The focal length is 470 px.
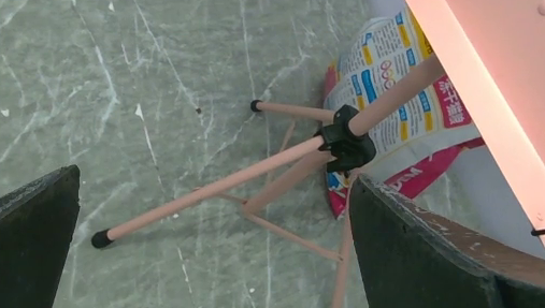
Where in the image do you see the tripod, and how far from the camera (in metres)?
[347,145], 0.453 metres

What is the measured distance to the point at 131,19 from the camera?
0.726 meters

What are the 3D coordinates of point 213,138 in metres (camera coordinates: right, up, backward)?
(-0.091, 0.024, -0.706)

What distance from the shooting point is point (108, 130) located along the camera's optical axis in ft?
2.056

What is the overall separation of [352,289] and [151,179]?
337 mm

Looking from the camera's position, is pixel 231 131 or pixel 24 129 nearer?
pixel 24 129

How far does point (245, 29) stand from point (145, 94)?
10.14 inches

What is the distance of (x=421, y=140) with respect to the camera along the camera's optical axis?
0.602m

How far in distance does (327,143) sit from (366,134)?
1.62 inches

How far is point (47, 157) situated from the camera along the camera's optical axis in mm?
571

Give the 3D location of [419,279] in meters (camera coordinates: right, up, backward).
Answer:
(0.030, -0.025, -0.099)

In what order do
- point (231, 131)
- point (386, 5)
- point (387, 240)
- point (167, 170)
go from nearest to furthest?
point (387, 240) → point (167, 170) → point (231, 131) → point (386, 5)

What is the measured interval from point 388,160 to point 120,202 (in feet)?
1.169

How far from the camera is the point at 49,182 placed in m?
0.122

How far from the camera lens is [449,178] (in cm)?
93.4

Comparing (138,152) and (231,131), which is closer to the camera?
(138,152)

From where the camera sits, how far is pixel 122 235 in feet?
1.778

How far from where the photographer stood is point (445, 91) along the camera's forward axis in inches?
24.21
